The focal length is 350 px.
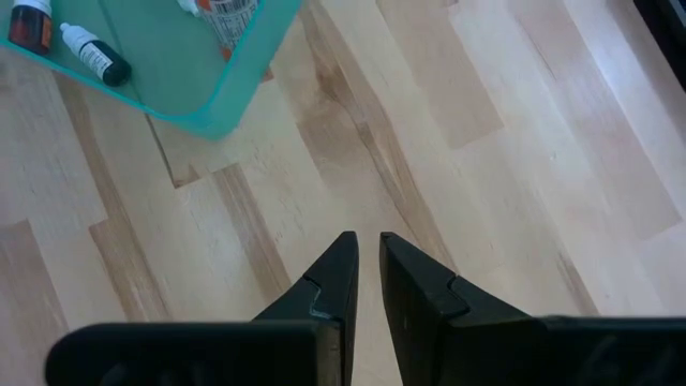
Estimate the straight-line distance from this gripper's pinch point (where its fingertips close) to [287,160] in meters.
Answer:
0.14

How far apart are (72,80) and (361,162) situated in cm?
19.8

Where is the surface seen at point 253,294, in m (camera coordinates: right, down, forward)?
(-0.055, 0.063, 0.217)

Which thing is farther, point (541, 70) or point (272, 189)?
point (541, 70)

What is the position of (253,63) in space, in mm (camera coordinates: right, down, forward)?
(-52, -75, 204)

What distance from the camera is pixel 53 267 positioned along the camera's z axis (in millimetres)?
212

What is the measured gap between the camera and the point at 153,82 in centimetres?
23.0

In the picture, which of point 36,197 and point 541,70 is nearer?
point 36,197

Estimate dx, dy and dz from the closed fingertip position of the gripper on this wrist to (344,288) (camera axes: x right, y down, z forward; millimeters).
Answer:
(-10, 1, -39)

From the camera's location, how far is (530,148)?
0.795 ft

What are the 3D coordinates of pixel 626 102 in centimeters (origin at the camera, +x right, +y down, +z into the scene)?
(20.7, -6.6, 25.2)

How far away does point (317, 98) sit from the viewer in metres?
0.24

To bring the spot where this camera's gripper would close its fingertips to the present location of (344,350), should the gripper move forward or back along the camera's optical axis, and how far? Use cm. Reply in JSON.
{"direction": "back", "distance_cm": 4.5}

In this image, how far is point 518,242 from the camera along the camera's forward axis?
0.23 m

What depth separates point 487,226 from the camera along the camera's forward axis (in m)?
0.23

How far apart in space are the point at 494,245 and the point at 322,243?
114 mm

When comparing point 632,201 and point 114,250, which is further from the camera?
point 632,201

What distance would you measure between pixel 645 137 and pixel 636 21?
0.295 feet

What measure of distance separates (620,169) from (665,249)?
0.201ft

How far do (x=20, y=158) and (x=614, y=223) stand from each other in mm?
394

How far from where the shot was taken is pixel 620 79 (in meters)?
0.25

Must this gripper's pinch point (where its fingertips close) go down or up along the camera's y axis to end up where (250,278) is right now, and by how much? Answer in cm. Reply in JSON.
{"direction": "down", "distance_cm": 3.5}

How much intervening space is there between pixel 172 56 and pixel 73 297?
0.16 m

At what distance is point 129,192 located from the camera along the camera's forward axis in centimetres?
22.1

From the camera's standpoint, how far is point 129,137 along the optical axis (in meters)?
0.23
